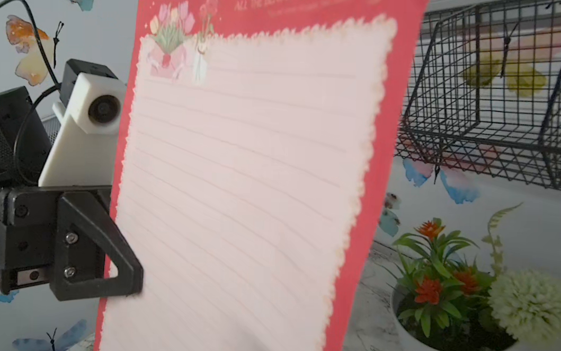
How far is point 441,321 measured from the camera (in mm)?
383

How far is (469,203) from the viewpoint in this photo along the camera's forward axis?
1.879 ft

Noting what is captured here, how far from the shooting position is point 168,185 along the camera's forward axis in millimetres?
160

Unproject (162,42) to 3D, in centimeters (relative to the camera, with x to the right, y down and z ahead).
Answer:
(-5.9, -6.1, 16.9)

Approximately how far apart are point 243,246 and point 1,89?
656 mm

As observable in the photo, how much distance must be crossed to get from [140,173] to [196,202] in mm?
49

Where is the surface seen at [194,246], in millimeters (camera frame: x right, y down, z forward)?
(-37, 28, 147)

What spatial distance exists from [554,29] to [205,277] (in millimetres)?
434

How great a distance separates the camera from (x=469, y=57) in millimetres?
471

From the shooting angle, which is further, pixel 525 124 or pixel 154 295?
pixel 525 124

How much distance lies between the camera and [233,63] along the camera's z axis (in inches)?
5.23

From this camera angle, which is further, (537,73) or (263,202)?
(537,73)

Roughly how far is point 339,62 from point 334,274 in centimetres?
5.3

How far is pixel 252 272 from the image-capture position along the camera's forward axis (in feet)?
0.406

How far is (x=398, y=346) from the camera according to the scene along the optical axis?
53.1 centimetres

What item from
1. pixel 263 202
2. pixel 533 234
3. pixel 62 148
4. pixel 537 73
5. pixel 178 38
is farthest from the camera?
pixel 533 234

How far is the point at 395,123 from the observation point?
89 millimetres

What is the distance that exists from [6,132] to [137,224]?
0.456ft

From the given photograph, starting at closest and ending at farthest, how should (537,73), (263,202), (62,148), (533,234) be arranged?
(263,202) → (62,148) → (537,73) → (533,234)

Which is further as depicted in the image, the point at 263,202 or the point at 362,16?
the point at 263,202

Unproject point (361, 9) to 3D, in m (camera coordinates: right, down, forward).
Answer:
(0.020, -0.039, 0.096)

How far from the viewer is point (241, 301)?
12.7 centimetres

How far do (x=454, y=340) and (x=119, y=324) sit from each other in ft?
1.236
